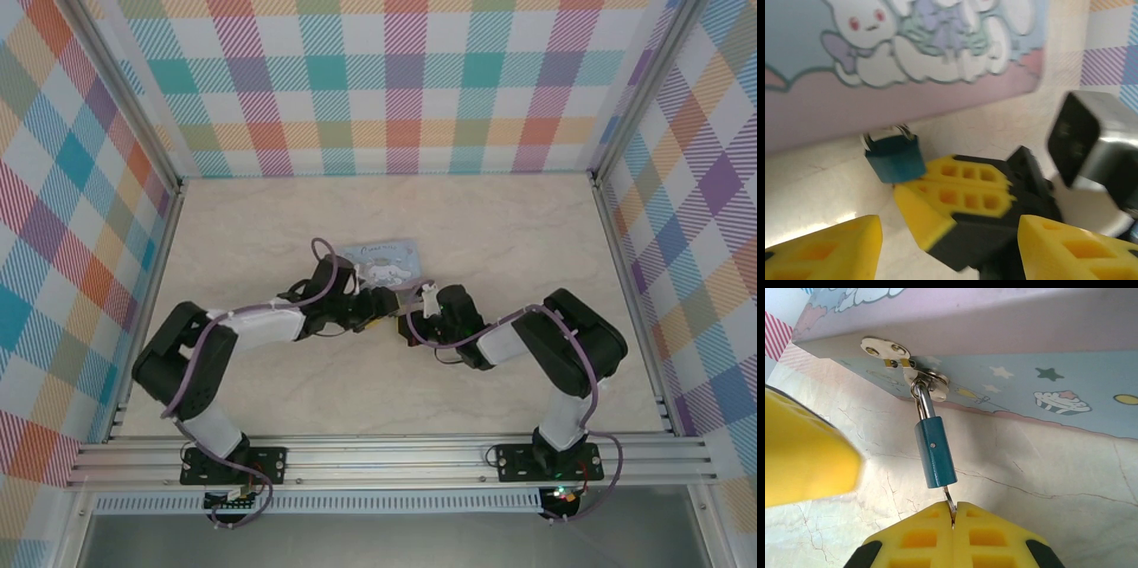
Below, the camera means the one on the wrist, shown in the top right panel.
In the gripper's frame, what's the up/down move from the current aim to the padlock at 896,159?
2.0 centimeters up.
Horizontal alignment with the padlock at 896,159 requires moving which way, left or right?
Left.
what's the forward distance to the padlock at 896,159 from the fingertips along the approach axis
2.1 centimeters.
